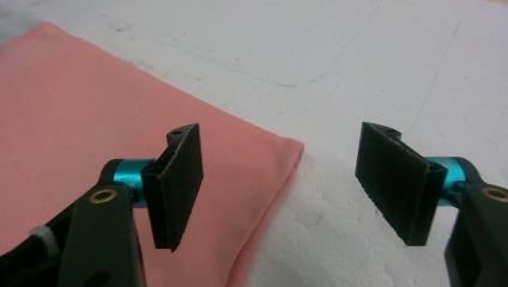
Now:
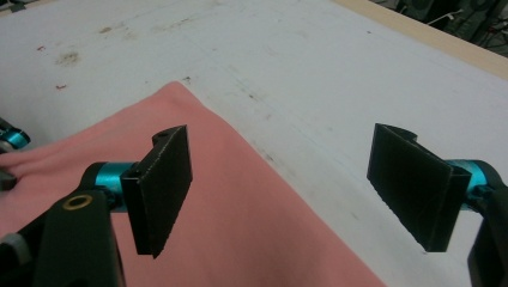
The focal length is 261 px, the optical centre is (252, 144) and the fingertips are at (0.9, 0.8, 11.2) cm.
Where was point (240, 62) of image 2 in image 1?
[111, 10]
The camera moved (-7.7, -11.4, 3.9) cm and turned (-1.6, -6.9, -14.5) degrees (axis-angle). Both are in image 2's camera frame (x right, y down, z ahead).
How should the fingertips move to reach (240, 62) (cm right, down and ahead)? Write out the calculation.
Same point in image 1: (111, 10)
Lens distortion: small
Corrected for the turn = (111, 10) rotated by (1.6, 6.9, 14.5) degrees = (184, -19)
Shift in y = -19 − 62 = -81 px
Pixels from centre = -19 − 144 = -163 px
Depth = (focal length × move down − pixels from centre × move ahead) ÷ shift = (261 × (-11.4) − (-163) × 3.9) ÷ (-81) = (-2975.4 − (-635.7)) ÷ (-81) = -2339.7 ÷ (-81) = 28.9 cm
Right of the camera = (x − centre x) × depth ÷ focal length = (240 − 252) × 28.9 ÷ 261 = -1.3 cm
Down from the camera = (y − centre y) × depth ÷ focal length = (62 − 144) × 28.9 ÷ 261 = -9.1 cm
From the fingertips = (right, down, depth) − fingertips = (-1.3, -9.1, 28.9) − (0.9, 0.8, 11.2) = (-2.2, -9.9, 17.7) cm
Between the fingers? no
